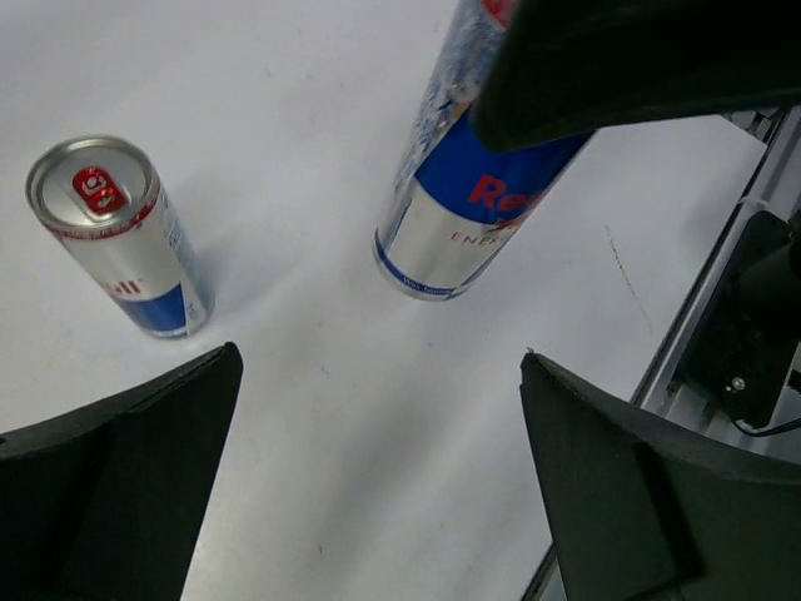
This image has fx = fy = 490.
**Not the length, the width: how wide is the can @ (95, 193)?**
0.05 meters.

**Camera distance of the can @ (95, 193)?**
0.21 meters.

